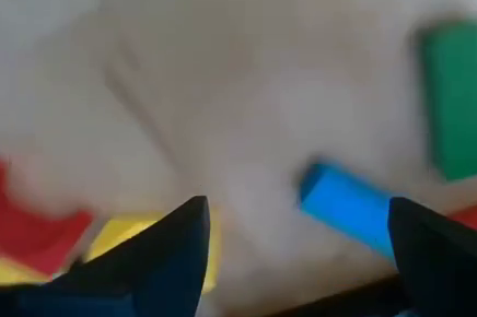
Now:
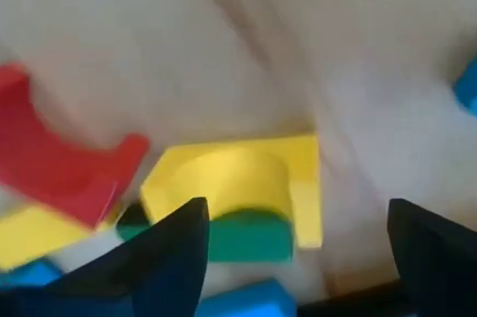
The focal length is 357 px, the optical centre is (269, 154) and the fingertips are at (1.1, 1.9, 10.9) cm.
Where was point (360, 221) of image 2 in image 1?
[249, 269]
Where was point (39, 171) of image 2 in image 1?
[12, 237]
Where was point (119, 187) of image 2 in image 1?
[70, 246]
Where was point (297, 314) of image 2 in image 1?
out of view
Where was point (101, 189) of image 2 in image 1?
[56, 247]
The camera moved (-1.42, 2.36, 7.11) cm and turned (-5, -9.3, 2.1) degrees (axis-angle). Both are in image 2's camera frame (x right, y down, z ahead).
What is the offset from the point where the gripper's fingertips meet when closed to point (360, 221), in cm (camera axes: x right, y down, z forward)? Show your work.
Match in image 1: (249, 269)
Lens distortion: small
With the camera's turn undone = (249, 269) rotated by (5, 9.3, -2.1) degrees = (311, 235)
Parallax in x = 311 - 360 = -49 px
Pixels from centre = 311 - 269 = 42 px
Depth = (focal length * move right - pixels from centre * move ahead) / parallax = (357 * (-1.42) - 42 * 7.11) / (-49) = (-506.94 - 298.62) / (-49) = -805.56 / (-49) = 16.4 cm
Right of the camera = (x - centre x) * depth / focal length = (360 - 269) * 16.4 / 357 = 4.2 cm
Down from the camera = (y - centre y) * depth / focal length = (221 - 154) * 16.4 / 357 = 3.1 cm
From the fingertips = (right, down, depth) - fingertips = (4.2, 3.1, 16.4) - (1.1, 1.9, 10.9) = (3.1, 1.2, 5.5) cm
Would the fingertips close on that exact spot? no
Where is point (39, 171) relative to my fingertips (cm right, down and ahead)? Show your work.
Match in image 1: (12, 237)
Lens distortion: small
With the camera's turn undone = (12, 237) rotated by (5, 9.3, -2.1) degrees = (97, 206)
Parallax in x = 97 - 39 = 58 px
Pixels from centre = 97 - 269 = -172 px
Depth = (focal length * move right - pixels from centre * move ahead) / parallax = (357 * (-1.42) - (-172) * 7.11) / 58 = (-506.94 - (-1222.92)) / 58 = 715.98 / 58 = 12.3 cm
Right of the camera = (x - centre x) * depth / focal length = (39 - 269) * 12.3 / 357 = -7.9 cm
Down from the camera = (y - centre y) * depth / focal length = (171 - 154) * 12.3 / 357 = 0.6 cm
From the fingertips = (right, down, depth) - fingertips = (-7.9, 0.6, 12.3) - (1.1, 1.9, 10.9) = (-9.0, -1.3, 1.4) cm
Would the fingertips close on that exact spot? no
